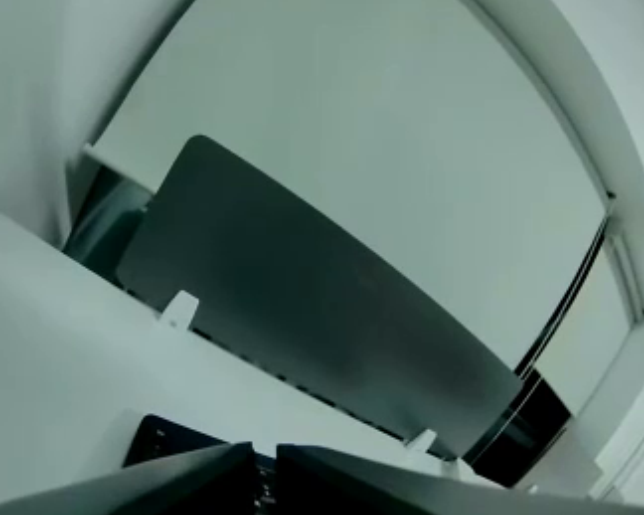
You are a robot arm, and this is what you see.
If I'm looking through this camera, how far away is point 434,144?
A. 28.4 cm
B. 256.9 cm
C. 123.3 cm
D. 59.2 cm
D
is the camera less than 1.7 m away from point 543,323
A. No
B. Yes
B
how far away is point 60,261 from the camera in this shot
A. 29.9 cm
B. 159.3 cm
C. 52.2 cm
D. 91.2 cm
A
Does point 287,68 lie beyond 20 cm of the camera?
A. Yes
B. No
A
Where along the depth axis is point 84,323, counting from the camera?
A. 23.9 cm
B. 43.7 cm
A
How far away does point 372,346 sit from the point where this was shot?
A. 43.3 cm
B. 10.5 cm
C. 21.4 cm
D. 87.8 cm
A
